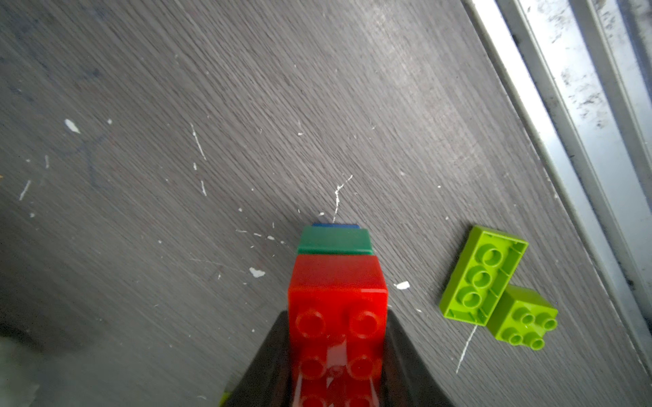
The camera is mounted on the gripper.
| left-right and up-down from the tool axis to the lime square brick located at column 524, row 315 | 12 centimetres right and 4 centimetres down |
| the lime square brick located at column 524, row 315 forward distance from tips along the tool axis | 4 centimetres |
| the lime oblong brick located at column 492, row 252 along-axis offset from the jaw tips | 6 centimetres |
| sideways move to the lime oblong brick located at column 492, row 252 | 11 centimetres right |
